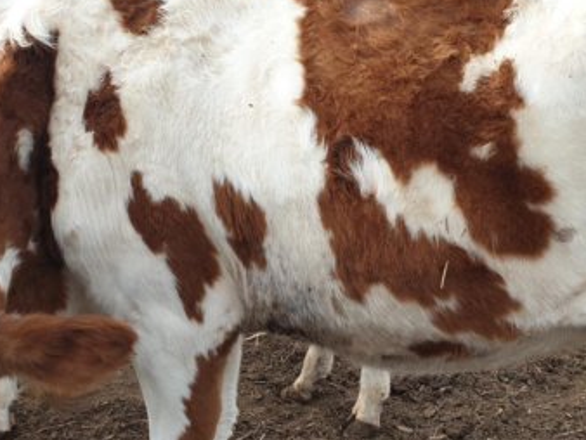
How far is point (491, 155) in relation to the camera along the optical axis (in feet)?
7.10

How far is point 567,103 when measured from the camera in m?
2.10

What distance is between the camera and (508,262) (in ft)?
7.25

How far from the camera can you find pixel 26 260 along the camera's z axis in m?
2.58

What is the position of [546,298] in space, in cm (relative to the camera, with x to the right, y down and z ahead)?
(65, 20, 222)

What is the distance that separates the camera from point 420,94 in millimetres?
2256

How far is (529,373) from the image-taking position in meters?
4.37

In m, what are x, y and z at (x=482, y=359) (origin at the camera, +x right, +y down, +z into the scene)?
(0.55, 0.40, 2.49)

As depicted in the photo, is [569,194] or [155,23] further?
[155,23]

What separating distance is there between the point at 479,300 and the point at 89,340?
1.00 meters

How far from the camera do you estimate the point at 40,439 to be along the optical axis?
4.06m

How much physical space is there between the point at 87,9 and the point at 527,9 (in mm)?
1287

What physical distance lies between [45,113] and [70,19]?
0.30m

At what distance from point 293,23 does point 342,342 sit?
0.93 meters

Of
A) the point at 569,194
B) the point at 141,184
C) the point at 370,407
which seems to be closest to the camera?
the point at 569,194

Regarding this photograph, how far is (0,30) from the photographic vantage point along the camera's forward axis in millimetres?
2751

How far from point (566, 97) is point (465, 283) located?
1.73ft

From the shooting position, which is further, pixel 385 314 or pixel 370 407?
pixel 370 407

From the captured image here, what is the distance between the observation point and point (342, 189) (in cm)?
233

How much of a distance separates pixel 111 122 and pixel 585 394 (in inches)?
108

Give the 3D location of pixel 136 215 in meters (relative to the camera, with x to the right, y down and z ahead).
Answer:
(-0.45, -0.01, 2.55)

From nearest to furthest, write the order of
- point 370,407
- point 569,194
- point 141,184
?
point 569,194 < point 141,184 < point 370,407

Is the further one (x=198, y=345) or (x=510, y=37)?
(x=198, y=345)
